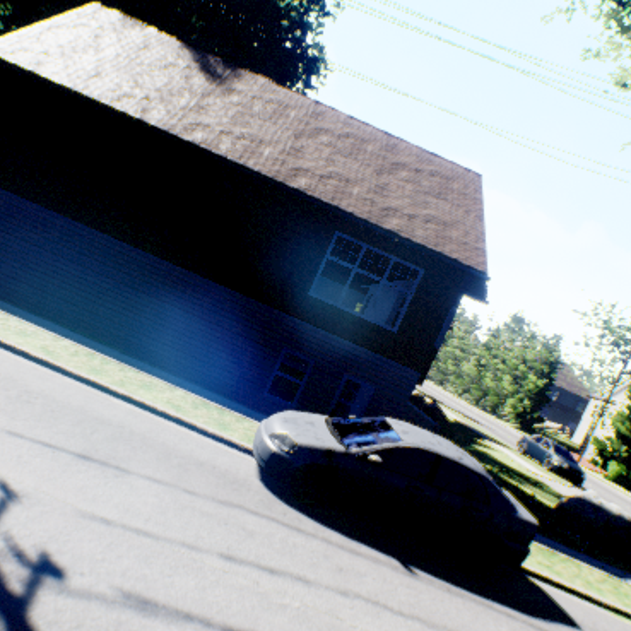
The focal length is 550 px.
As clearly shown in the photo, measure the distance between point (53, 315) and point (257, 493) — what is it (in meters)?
10.7

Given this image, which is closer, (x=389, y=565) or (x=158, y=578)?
(x=158, y=578)

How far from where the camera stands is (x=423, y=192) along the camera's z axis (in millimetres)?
18996

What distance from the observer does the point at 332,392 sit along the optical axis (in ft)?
54.6

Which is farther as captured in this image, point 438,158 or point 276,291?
point 438,158

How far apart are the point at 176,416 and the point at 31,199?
32.4 ft

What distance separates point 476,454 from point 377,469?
18.9 meters

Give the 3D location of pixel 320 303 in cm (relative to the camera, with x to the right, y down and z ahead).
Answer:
(11, -35, 1651)

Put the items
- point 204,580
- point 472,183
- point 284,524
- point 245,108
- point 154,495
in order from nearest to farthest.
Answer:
point 204,580 < point 154,495 < point 284,524 < point 245,108 < point 472,183

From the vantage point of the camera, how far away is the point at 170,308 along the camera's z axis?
1616 centimetres

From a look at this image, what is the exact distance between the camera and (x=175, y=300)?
1617cm

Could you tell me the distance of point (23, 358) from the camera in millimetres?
9485

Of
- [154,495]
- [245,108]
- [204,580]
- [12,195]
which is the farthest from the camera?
[245,108]

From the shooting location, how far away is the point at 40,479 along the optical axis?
18.5 ft

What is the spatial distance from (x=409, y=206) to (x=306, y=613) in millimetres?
14328

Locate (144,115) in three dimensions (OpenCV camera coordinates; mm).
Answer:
(-5071, -5882, 15904)

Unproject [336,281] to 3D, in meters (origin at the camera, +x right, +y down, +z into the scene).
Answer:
(1.39, -2.50, 40.72)

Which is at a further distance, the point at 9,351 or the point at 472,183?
the point at 472,183

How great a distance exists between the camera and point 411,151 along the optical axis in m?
21.2

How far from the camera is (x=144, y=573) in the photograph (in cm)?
488

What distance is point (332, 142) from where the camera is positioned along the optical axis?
63.1 feet

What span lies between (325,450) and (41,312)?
37.0ft

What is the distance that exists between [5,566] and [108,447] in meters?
3.24
